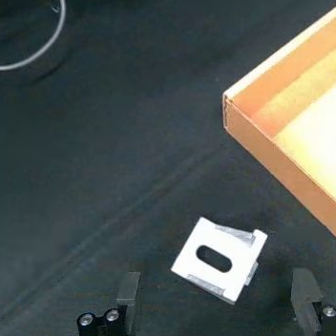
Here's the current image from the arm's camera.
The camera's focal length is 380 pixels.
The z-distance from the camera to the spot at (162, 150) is 25.0 cm.
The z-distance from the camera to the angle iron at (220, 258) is 21.3 cm.
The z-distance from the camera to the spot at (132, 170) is 24.7 cm.
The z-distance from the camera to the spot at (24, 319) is 21.9 cm.
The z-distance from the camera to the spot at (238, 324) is 20.4 cm.
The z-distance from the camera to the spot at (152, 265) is 22.1 cm.
